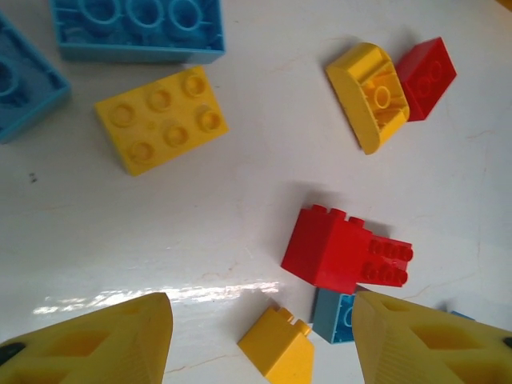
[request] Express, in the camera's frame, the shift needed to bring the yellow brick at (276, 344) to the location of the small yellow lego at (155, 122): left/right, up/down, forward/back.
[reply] Left: 5.2 centimetres, up: 10.9 centimetres, back: 3.6 centimetres
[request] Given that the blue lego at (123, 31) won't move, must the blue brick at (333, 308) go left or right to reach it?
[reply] Left
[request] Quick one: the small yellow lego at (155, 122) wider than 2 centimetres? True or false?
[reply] True
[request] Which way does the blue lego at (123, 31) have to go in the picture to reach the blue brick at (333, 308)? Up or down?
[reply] Down
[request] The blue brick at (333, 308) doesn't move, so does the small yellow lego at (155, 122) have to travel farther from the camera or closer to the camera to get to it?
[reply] Farther
